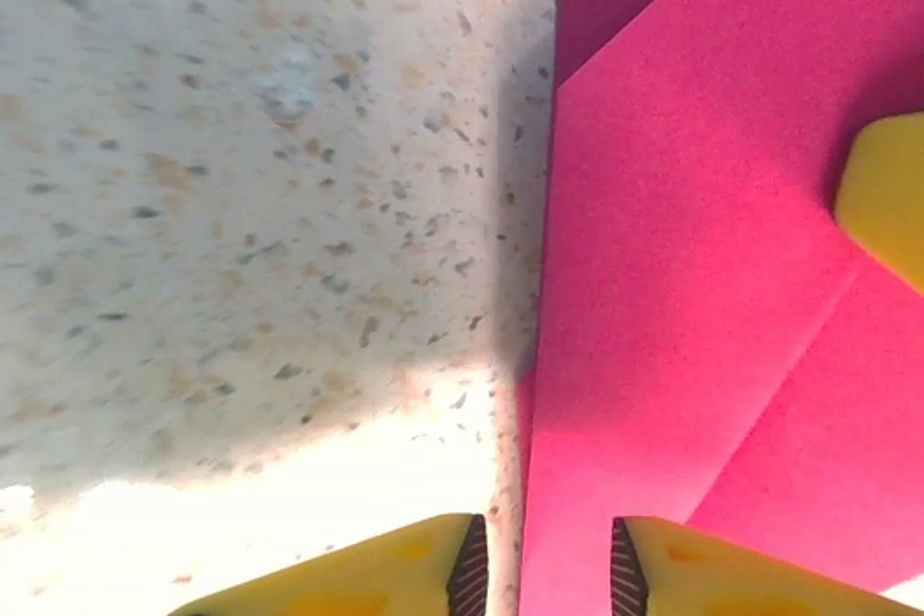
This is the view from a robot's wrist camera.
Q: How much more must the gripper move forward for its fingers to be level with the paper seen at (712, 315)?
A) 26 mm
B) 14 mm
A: A
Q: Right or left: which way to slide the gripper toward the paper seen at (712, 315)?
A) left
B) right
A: B
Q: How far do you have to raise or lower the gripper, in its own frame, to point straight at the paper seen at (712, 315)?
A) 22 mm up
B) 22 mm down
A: A
